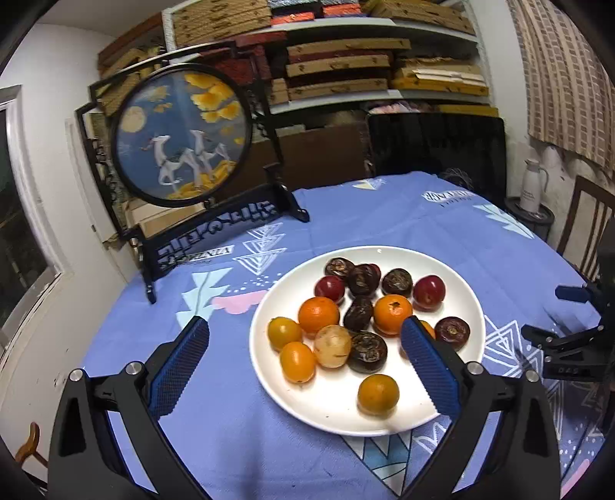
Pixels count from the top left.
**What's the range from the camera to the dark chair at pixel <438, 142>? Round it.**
101 centimeters

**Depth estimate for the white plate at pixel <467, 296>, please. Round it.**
22 centimeters

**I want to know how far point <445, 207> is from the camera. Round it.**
44 centimeters

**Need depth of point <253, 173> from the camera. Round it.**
117 centimeters

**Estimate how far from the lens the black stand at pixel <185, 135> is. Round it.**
38 centimeters

